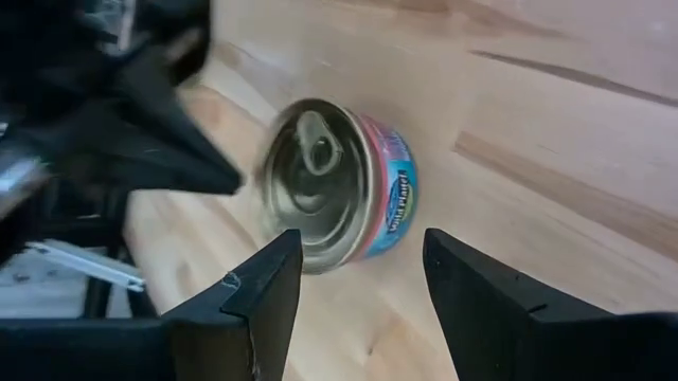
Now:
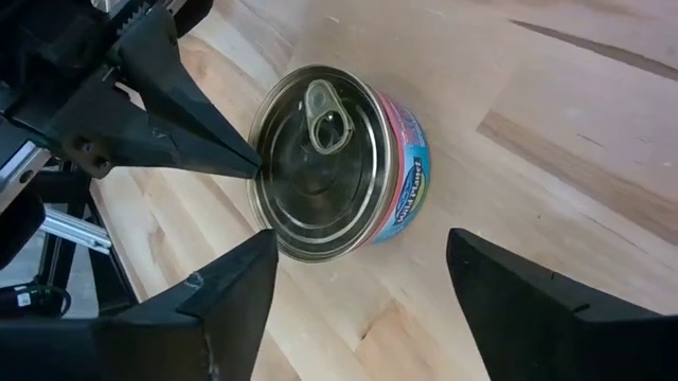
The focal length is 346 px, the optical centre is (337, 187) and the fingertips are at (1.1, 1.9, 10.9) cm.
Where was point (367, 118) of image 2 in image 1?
[352, 140]
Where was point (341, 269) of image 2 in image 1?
[344, 284]
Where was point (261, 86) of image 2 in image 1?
[266, 126]
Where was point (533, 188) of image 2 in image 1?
[505, 197]
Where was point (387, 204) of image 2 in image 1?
[374, 213]
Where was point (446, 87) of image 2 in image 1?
[420, 111]
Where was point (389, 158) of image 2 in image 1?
[371, 171]
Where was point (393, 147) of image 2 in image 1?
[375, 162]
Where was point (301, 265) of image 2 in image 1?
[307, 279]
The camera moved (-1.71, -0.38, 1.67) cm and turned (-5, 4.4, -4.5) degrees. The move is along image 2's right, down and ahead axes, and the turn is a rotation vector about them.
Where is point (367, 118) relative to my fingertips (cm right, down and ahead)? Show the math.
Same point in image 1: (352, 140)
Lens distortion: small
Corrected for the turn = (352, 140) rotated by (5, -4.4, 4.5) degrees = (330, 109)
Parallax in x = 330 − 367 = -37 px
Pixels from centre = 330 − 337 = -7 px
Depth = (focal length × move right − pixels from centre × move ahead) ÷ parallax = (346 × (-1.71) − (-7) × 1.67) ÷ (-37) = (-591.66 − (-11.69)) ÷ (-37) = -579.97 ÷ (-37) = 15.7 cm
Right of the camera = (x − centre x) × depth ÷ focal length = (367 − 337) × 15.7 ÷ 346 = 1.4 cm
Down from the camera = (y − centre y) × depth ÷ focal length = (118 − 187) × 15.7 ÷ 346 = -3.1 cm
From the fingertips = (right, down, depth) − fingertips = (1.4, -3.1, 15.7) − (1.1, 1.9, 10.9) = (0.3, -5.0, 4.8) cm
Is that point where the fingertips would close? no
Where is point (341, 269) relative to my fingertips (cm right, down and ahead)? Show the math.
Same point in image 1: (344, 284)
Lens distortion: small
Corrected for the turn = (344, 284) rotated by (5, -4.4, 4.5) degrees = (311, 252)
Parallax in x = 311 − 341 = -30 px
Pixels from centre = 311 − 337 = -26 px
Depth = (focal length × move right − pixels from centre × move ahead) ÷ parallax = (346 × (-1.71) − (-26) × 1.67) ÷ (-30) = (-591.66 − (-43.42)) ÷ (-30) = -548.24 ÷ (-30) = 18.3 cm
Right of the camera = (x − centre x) × depth ÷ focal length = (341 − 337) × 18.3 ÷ 346 = 0.2 cm
Down from the camera = (y − centre y) × depth ÷ focal length = (269 − 187) × 18.3 ÷ 346 = 4.3 cm
From the fingertips = (right, down, depth) − fingertips = (0.2, 4.3, 18.3) − (1.1, 1.9, 10.9) = (-0.9, 2.4, 7.4) cm
Is that point where the fingertips would close? no
